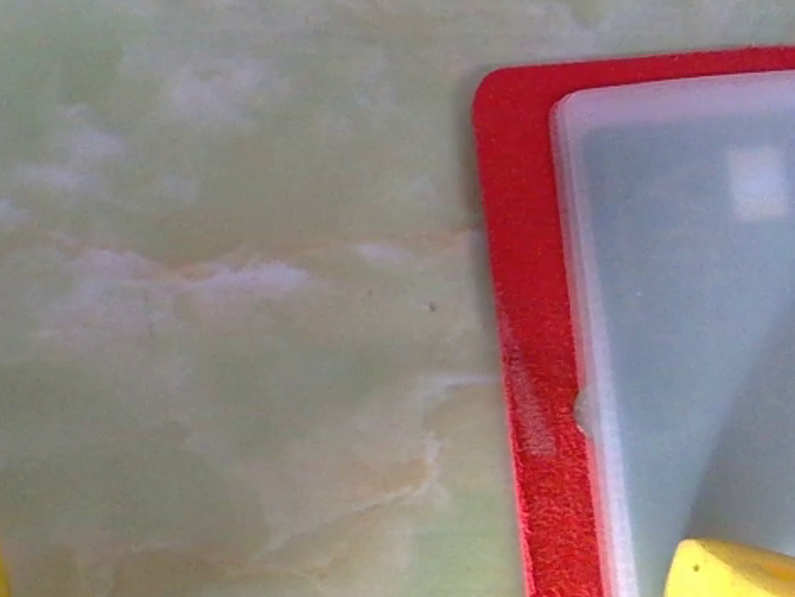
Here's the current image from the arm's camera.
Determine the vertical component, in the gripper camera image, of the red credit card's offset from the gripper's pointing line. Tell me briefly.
Around 2.1 in up, I think.
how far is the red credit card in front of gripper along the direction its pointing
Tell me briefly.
Looks like 1.7 in.
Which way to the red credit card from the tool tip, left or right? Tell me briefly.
The answer is right.
